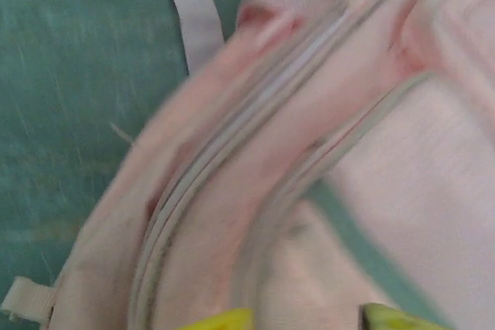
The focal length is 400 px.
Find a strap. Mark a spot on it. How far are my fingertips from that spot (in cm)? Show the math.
Where the fingertips would meet: pixel (306, 326), depth ≈ 9.4 cm
Strap: pixel (28, 300), depth ≈ 16.3 cm
Forward = object depth − fingertip depth = 16.3 − 9.4 = 6.9 cm
Right of the fingertips ≈ -11.4 cm
Down from the fingertips ≈ 1.5 cm
Distance = √(forward² + right² + down²) = √(6.9² + (-11.4)² + 1.5²) = 13.4 cm
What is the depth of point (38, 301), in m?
0.164
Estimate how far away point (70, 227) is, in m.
0.180
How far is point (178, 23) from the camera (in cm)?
23.1
